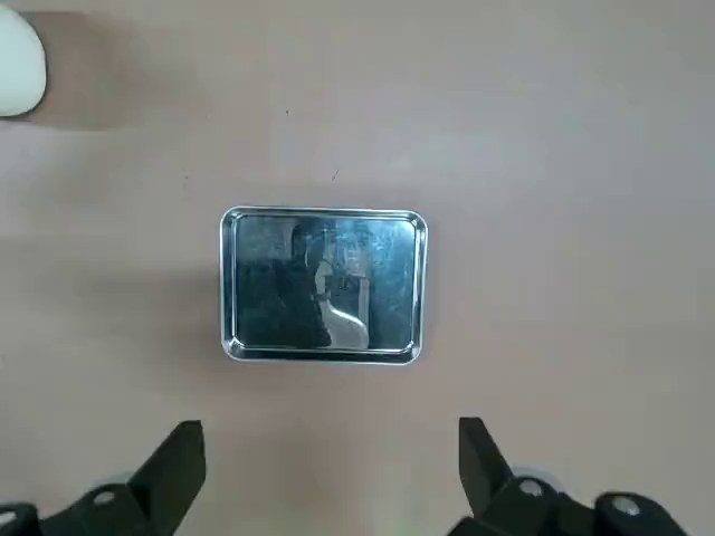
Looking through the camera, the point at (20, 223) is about 56.8 centimeters away.
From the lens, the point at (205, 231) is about 57.1 centimeters away.
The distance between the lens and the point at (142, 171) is 56.0 centimeters.
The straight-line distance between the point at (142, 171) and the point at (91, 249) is 12.7 centimeters.
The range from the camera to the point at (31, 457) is 61.2 centimeters.
